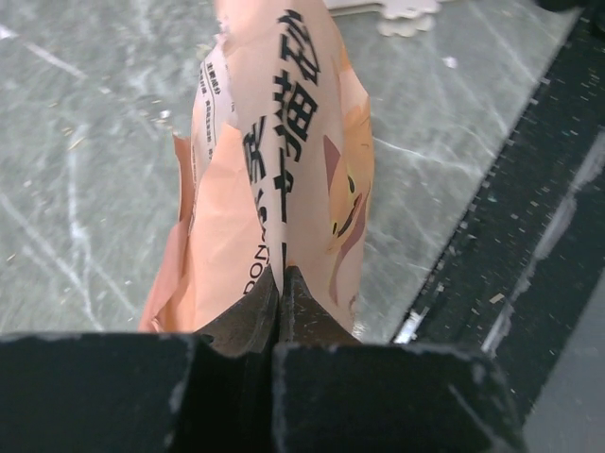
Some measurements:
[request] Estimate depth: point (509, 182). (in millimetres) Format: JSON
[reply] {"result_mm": 301}
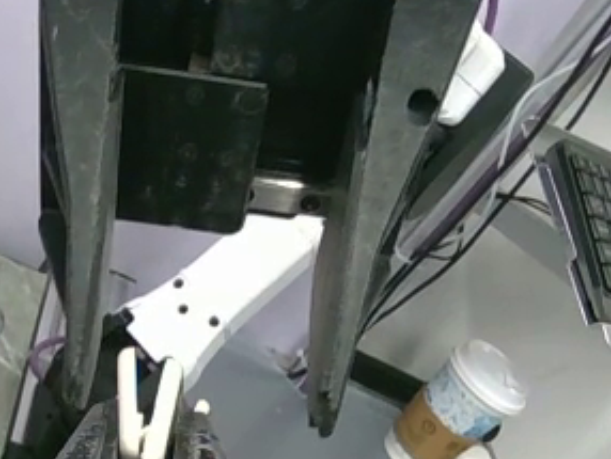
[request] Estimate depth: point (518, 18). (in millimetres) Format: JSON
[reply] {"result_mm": 771}
